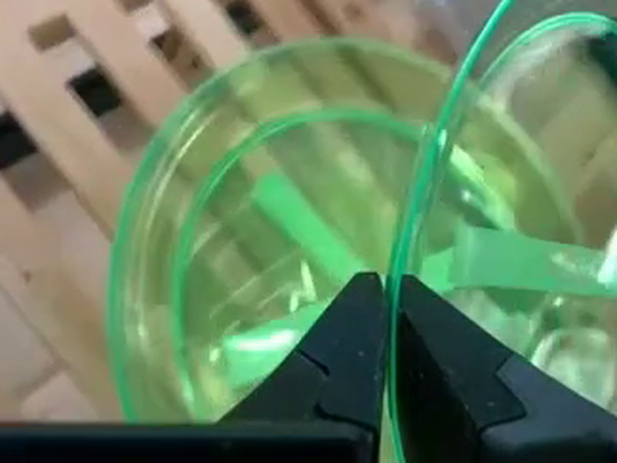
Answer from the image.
the surface at column 583, row 294 depth value	15.7 cm
the surface at column 179, row 416 observed depth	14.2 cm
far object the surface at column 98, row 380 vs the surface at column 385, row 288	the surface at column 98, row 380
estimated depth of the surface at column 543, row 44	13.7 cm
viewer distance to the surface at column 349, row 191	18.3 cm
measured distance the surface at column 543, row 44 to the surface at column 98, row 380	12.8 cm
Euclidean distance the surface at column 179, row 416 to the surface at column 583, row 294	10.4 cm
the surface at column 56, row 37 depth (from camera)	16.3 cm
